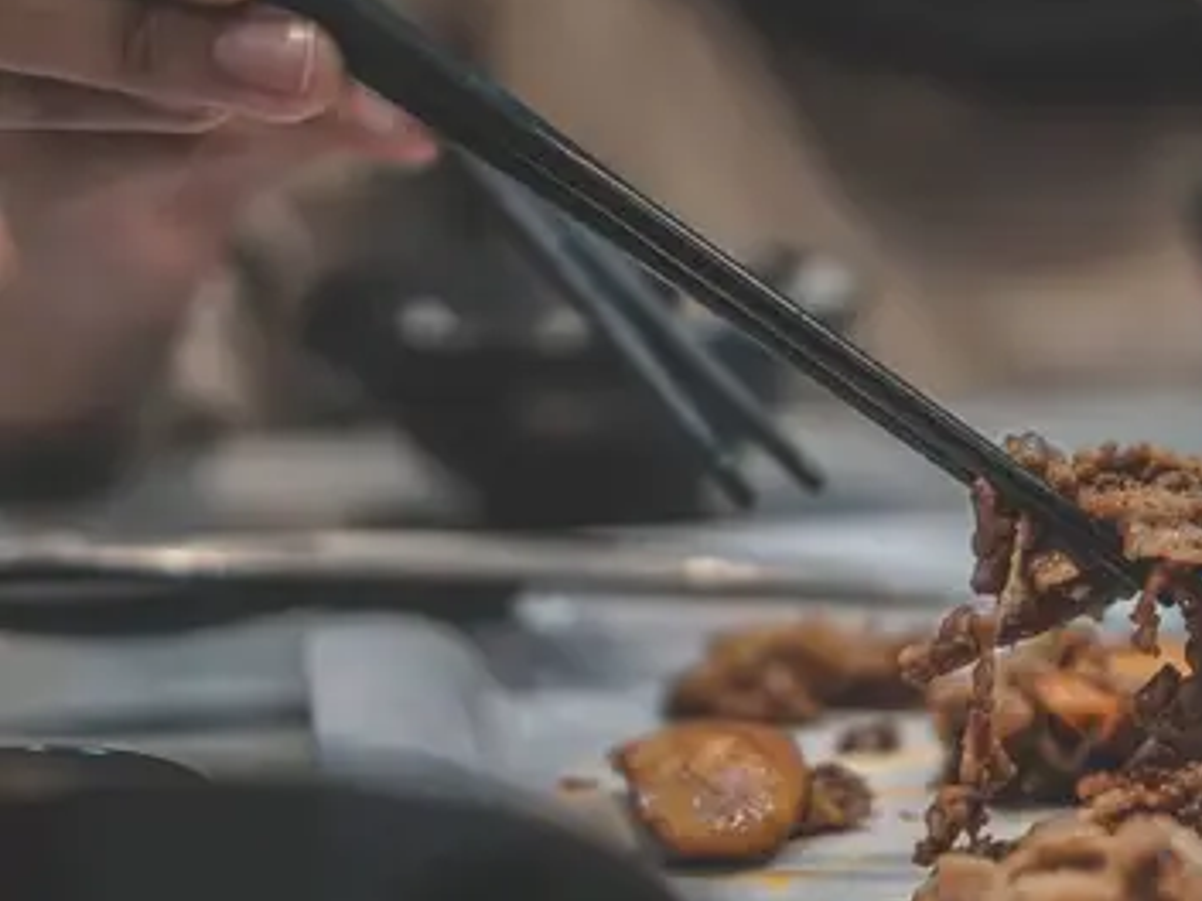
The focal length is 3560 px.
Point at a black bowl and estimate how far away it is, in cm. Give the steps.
Location: (527, 390)
Endpoints: (309, 329), (773, 404)
Size in the image = sqrt((773 - 309)^2 + (404 - 329)^2) = 470 px
Actual size ≈ 10.2 cm
Depth = focal length * actual size / size in the image = 3560 * 10.2 / 470 = 77.3 cm
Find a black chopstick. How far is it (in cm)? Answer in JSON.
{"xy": [653, 233], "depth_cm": 53.3}
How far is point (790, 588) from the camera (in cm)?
67.7
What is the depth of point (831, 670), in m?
0.642
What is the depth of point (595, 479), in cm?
76.9
